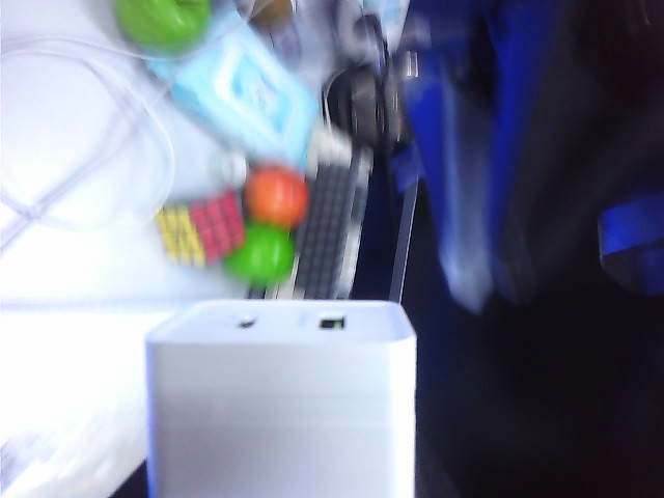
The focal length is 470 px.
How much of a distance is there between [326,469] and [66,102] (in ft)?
1.413

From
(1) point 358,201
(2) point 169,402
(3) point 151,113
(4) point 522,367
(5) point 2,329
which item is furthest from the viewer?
(1) point 358,201

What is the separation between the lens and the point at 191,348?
0.231 feet

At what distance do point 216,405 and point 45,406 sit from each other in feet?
1.287

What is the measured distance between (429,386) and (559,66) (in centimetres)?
38.9

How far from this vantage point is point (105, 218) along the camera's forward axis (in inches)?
16.88

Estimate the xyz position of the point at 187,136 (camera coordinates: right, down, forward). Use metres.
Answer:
(-0.158, -0.117, 0.497)

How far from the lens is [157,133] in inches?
18.52

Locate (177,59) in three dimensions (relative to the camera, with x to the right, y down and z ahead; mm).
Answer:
(-152, -178, 450)

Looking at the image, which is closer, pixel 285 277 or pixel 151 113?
pixel 151 113

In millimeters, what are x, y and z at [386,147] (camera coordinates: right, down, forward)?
(70, -145, 683)

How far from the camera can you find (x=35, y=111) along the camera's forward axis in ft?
1.254

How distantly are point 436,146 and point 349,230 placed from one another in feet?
1.692

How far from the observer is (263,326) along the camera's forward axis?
0.079 meters

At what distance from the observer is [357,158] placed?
672 millimetres

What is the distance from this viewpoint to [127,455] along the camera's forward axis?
44.0 cm

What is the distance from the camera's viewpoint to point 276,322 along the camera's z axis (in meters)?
0.081

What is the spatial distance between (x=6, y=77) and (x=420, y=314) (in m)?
0.414

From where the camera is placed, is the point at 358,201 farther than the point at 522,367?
Yes

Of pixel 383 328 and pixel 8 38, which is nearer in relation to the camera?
pixel 383 328

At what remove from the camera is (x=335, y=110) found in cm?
63.4

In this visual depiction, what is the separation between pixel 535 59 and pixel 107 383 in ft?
1.423

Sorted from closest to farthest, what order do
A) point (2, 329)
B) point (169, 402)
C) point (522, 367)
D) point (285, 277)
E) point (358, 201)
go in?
point (169, 402), point (2, 329), point (522, 367), point (285, 277), point (358, 201)
